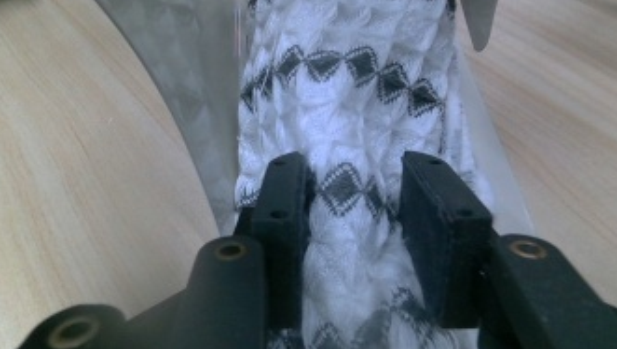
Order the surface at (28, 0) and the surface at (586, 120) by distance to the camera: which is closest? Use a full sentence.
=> In the comparison between the surface at (28, 0) and the surface at (586, 120), the closer to the camera is the surface at (586, 120).
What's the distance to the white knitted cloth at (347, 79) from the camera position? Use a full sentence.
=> From the viewpoint of this photo, the white knitted cloth at (347, 79) is 3.8 inches away.
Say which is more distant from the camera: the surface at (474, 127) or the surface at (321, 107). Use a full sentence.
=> Comparing how far the surface at (474, 127) and the surface at (321, 107) are from the camera, the farther is the surface at (474, 127).
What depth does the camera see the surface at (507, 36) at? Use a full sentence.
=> The surface at (507, 36) is at a depth of 6.0 inches.
